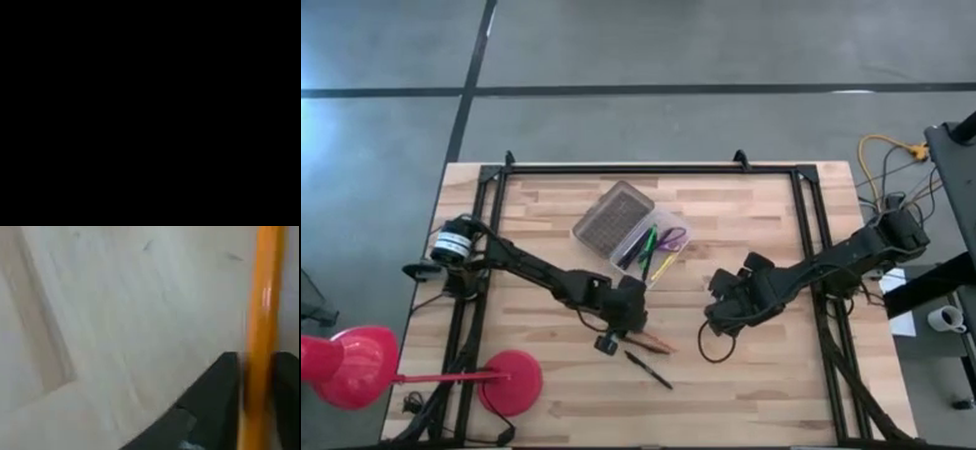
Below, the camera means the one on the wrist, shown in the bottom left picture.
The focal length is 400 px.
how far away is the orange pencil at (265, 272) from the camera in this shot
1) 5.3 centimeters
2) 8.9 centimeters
2
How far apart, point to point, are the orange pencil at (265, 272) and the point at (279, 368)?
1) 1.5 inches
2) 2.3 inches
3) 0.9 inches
3
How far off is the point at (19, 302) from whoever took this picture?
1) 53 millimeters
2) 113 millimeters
2
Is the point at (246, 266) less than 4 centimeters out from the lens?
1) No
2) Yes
1
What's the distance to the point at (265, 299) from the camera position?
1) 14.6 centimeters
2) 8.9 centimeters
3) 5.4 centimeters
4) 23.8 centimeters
2
